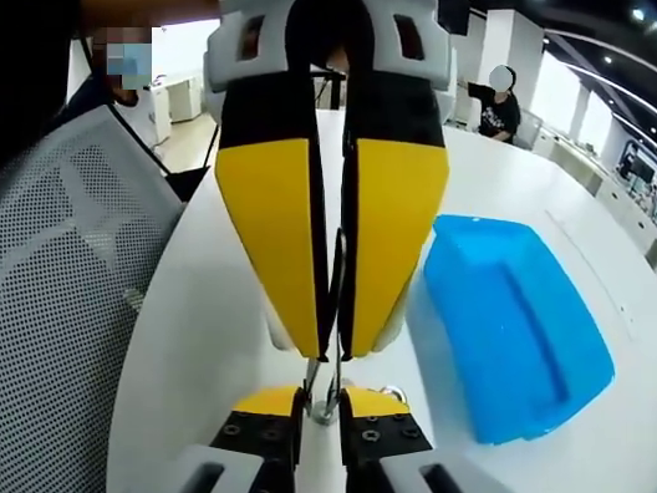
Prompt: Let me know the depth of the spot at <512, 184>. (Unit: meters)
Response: Approximately 0.417 m

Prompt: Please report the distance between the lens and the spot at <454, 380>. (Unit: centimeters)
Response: Approximately 14.2 cm

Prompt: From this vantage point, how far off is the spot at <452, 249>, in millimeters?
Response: Approximately 163 mm

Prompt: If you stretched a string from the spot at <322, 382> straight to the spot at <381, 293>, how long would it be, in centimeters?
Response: Approximately 11.1 cm

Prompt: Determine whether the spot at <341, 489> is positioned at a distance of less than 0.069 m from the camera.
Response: No

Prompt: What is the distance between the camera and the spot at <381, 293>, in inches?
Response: Approximately 2.1 in

